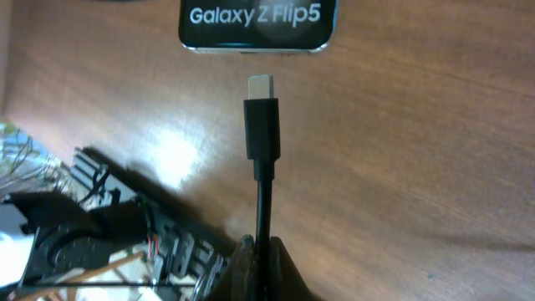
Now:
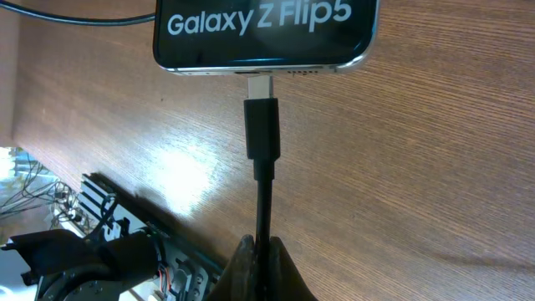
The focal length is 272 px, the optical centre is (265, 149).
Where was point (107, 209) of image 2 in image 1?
[98, 180]
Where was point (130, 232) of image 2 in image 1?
[121, 200]
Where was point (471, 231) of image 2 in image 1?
[430, 194]
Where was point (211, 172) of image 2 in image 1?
[200, 145]
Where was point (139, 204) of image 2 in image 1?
[129, 177]
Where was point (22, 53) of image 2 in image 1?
[14, 29]
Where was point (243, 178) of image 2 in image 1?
[230, 150]
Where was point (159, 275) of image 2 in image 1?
[148, 241]
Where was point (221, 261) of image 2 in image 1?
[207, 228]
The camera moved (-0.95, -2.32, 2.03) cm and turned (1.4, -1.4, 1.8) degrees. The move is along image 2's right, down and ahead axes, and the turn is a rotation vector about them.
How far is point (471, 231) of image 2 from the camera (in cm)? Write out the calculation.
Same point in image 1: (430, 194)
Lens distortion: small
Corrected for the turn = (430, 194) rotated by (-1.4, 1.4, -1.8) degrees = (441, 196)
Disparity in y = 196 - 231 = -35 px
Pixels from centre = 196 - 149 = 47 px
Depth = (focal length * move down - pixels from centre * move ahead) / disparity = (272 * (-2.32) - 47 * 2.03) / (-35) = (-631.04 - 95.41) / (-35) = -726.45 / (-35) = 20.8 cm
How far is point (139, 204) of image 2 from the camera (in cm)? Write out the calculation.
Same point in image 1: (129, 177)
Lens distortion: small
Corrected for the turn = (129, 177) rotated by (-1.4, 1.4, -1.8) degrees = (138, 187)
Disparity in y = 187 - 204 = -17 px
Pixels from centre = 187 - 149 = 38 px
Depth = (focal length * move down - pixels from centre * move ahead) / disparity = (272 * (-2.32) - 38 * 2.03) / (-17) = (-631.04 - 77.14) / (-17) = -708.18 / (-17) = 41.7 cm
